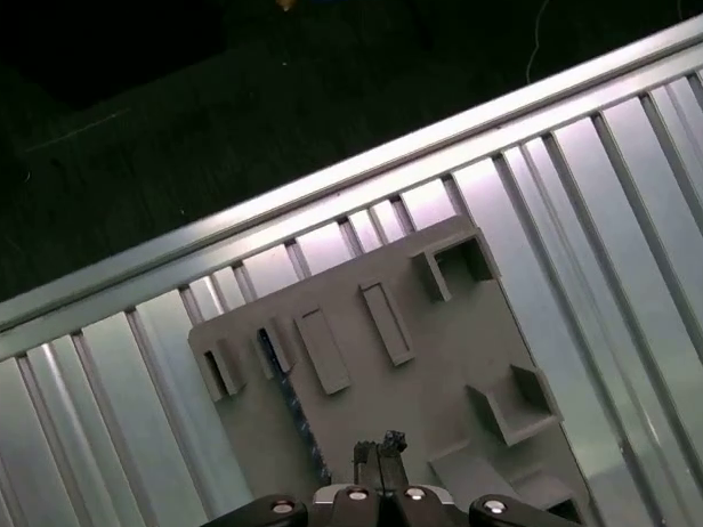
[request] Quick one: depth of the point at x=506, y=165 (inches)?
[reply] Its depth is about 12.8 inches.
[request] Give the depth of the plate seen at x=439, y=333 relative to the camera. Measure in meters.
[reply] It's 0.305 meters away.
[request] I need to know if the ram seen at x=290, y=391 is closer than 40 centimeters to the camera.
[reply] yes
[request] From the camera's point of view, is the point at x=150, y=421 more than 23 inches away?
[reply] no
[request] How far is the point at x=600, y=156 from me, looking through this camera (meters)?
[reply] Estimated at 0.326 meters.
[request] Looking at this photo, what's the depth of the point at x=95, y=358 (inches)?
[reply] Around 11.9 inches.
